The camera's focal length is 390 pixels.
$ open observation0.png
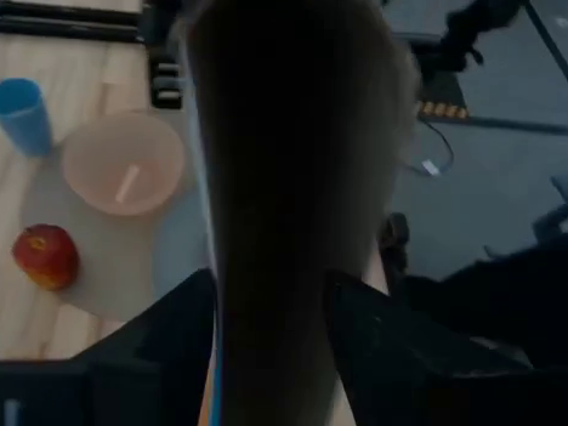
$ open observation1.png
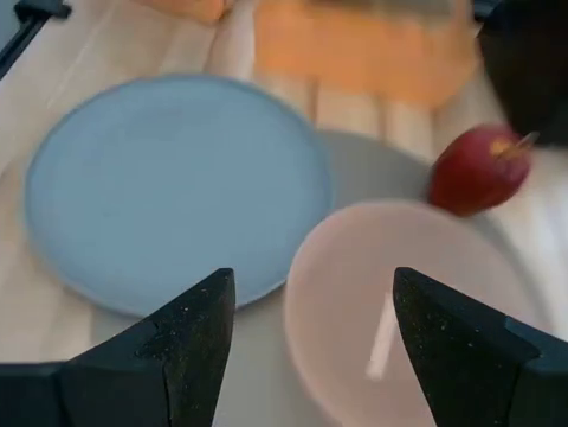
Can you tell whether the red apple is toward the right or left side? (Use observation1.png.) right
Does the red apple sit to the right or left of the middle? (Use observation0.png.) left
